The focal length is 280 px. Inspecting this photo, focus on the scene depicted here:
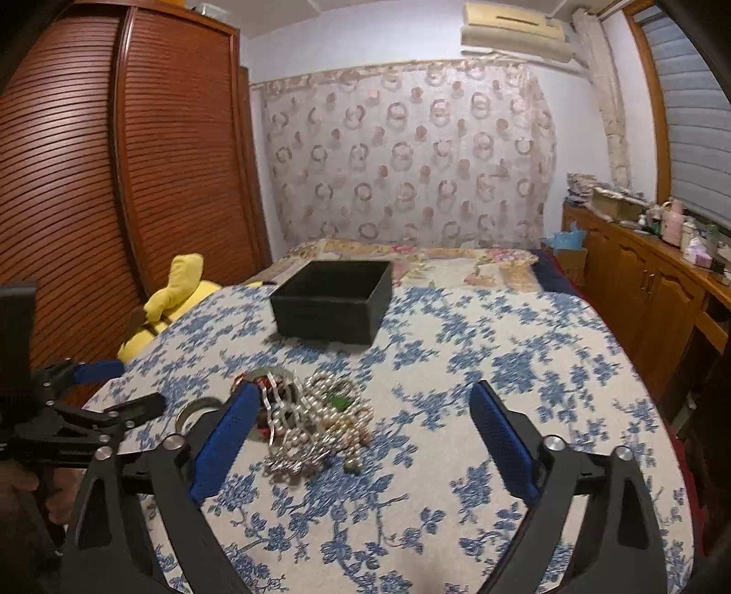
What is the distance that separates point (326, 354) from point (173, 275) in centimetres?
57.3

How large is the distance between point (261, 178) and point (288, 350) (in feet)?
7.389

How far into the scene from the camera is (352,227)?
223.3 centimetres

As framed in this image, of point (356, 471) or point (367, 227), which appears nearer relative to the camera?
point (356, 471)

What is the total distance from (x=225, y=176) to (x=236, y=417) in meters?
1.362

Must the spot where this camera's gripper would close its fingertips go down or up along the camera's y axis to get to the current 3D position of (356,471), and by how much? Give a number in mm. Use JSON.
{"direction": "down", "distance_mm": 83}

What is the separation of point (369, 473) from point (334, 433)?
1.84 inches

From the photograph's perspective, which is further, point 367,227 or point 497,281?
point 367,227

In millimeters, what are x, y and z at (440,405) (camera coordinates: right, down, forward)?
(68, 86, 233)

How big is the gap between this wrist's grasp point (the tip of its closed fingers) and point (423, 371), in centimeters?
15.9

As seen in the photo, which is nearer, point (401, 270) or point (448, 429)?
point (448, 429)

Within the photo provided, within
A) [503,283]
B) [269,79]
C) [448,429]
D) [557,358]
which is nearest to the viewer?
[448,429]

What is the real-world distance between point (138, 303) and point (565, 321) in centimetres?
115.0

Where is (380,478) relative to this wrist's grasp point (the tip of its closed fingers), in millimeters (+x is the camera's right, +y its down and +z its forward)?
(11, 87, 48)

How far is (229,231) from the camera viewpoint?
3.905ft

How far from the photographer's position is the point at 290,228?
92.51 inches

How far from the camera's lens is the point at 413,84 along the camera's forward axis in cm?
157.6

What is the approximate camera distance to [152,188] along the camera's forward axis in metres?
0.717

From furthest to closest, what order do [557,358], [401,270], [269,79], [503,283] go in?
1. [269,79]
2. [401,270]
3. [503,283]
4. [557,358]

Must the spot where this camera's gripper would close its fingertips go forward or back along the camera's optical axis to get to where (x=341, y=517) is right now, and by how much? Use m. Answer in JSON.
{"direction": "forward", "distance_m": 0.022}

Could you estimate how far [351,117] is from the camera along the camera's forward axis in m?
1.797

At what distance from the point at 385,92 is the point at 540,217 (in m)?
1.518

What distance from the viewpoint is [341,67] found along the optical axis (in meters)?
1.603

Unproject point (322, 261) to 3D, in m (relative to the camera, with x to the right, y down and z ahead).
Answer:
(-0.065, -0.072, 0.426)

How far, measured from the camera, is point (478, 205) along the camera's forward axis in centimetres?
191.7

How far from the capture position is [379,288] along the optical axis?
336mm

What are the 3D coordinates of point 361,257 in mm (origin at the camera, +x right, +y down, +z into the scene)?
(-17, -259, 1439)
